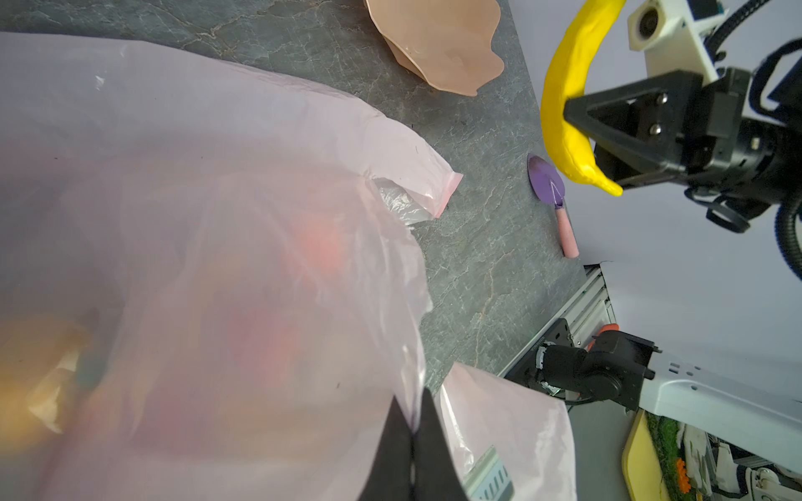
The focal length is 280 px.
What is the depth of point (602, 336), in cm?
39.7
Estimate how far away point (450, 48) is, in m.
0.413
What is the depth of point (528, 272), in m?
0.495
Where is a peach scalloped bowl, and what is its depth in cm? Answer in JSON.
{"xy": [438, 34], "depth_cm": 41.6}
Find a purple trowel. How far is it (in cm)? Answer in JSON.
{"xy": [544, 178], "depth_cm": 54.1}
